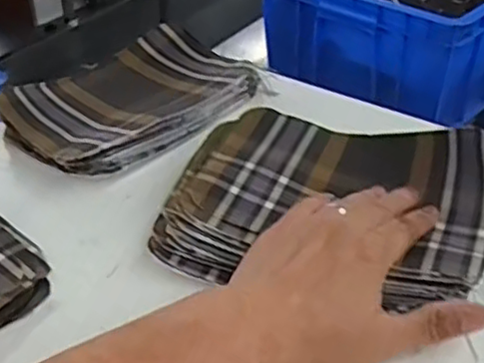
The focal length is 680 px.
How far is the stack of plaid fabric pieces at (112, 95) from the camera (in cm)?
58.1
